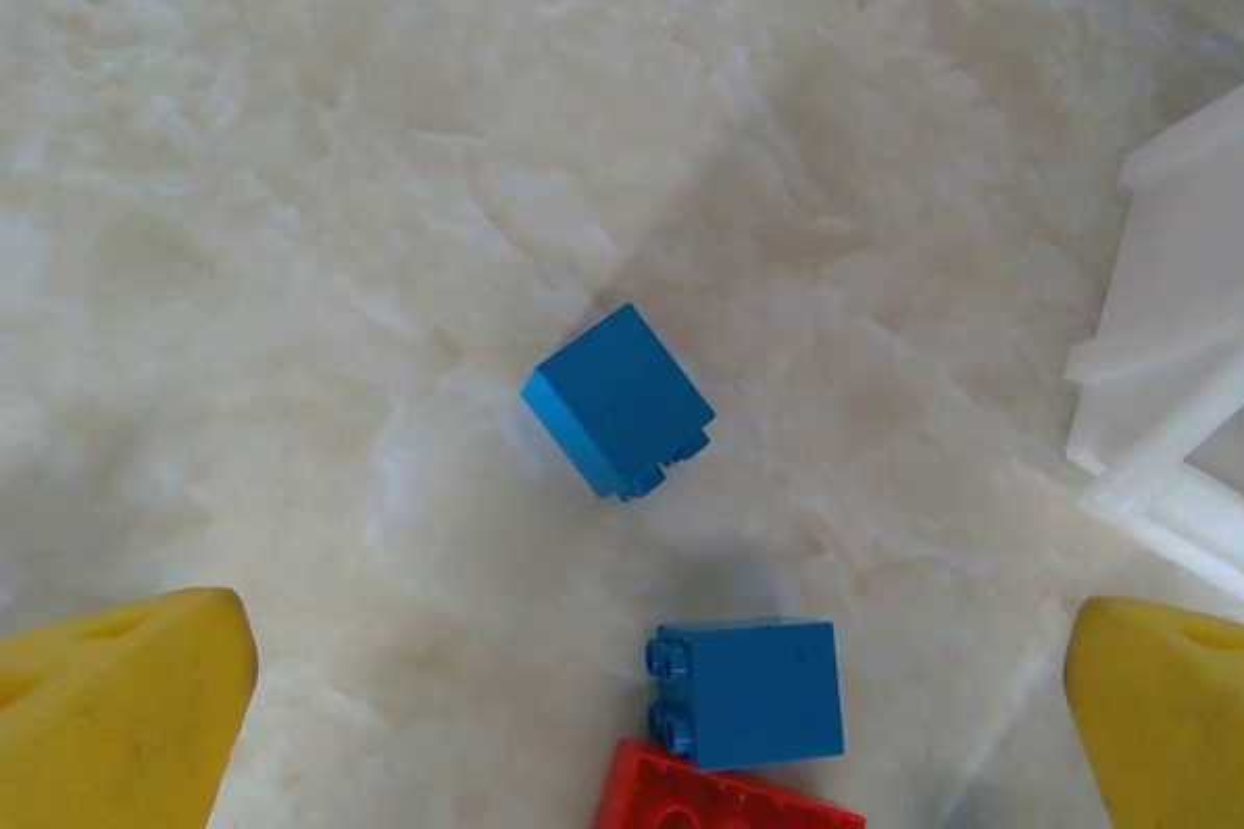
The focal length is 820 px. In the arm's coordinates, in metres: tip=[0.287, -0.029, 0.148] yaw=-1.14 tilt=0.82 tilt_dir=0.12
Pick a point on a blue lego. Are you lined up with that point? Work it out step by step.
Blue lego: at (617, 403)
Going straight down, the gripper lands at: (496, 614)
Gap right in the image ≈ 0.023 m
Gap up in the image ≈ 0.052 m
Image right, in the arm's axes = (cos(yaw), sin(yaw)) = (cos(-1.14), sin(-1.14)) = (0.418, -0.909)
Image up, in the arm's axes = (-sin(yaw), cos(yaw)) = (0.909, 0.418)
Move = gap right × image right + gap up × image up = 0.023 × (0.418, -0.909) + 0.052 × (0.909, 0.418) = (0.057, 0.001) m
Goal = tip + move = (0.287, -0.029) + (0.057, 0.001) = (0.344, -0.028) m
Distance to move = √(0.057² + 0.001²) = 0.057 m
Lined up (within 0.02 m)? 0.057 ≥ 0.02, so no
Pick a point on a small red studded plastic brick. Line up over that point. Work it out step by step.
Small red studded plastic brick: at (655, 788)
Going straight down, the gripper lands at: (496, 614)
Gap right in the image ≈ 0.038 m
Gap up in the image ≈ -0.039 m
Image right, in the arm's axes = (cos(yaw), sin(yaw)) = (cos(-1.14), sin(-1.14)) = (0.418, -0.909)
Image up, in the arm's axes = (-sin(yaw), cos(yaw)) = (0.909, 0.418)
Move = gap right × image right + gap up × image up = 0.038 × (0.418, -0.909) + (-0.039) × (0.909, 0.418) = (-0.020, -0.051) m
Goal = tip + move = (0.287, -0.029) + (-0.020, -0.051) = (0.267, -0.080) m
Distance to move = √((-0.020)² + (-0.051)²) = 0.055 m
Lined up already (within 0.02 m)? 0.055 ≥ 0.02, so no
